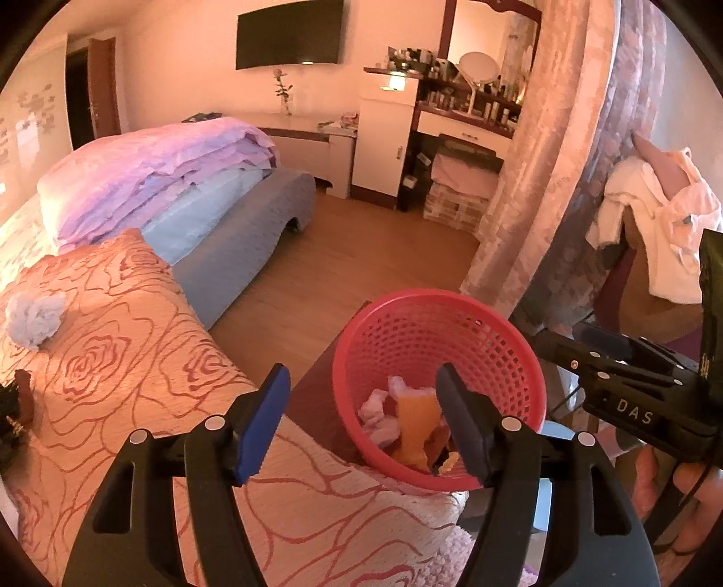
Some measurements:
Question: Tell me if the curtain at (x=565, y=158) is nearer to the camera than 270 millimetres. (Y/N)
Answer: N

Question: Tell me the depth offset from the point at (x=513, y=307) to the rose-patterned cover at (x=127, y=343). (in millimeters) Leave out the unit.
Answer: -518

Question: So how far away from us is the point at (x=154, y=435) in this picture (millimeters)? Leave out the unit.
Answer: 118

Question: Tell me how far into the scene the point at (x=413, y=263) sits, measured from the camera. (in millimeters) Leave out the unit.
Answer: 1216

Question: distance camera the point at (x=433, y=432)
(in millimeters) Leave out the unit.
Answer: 275

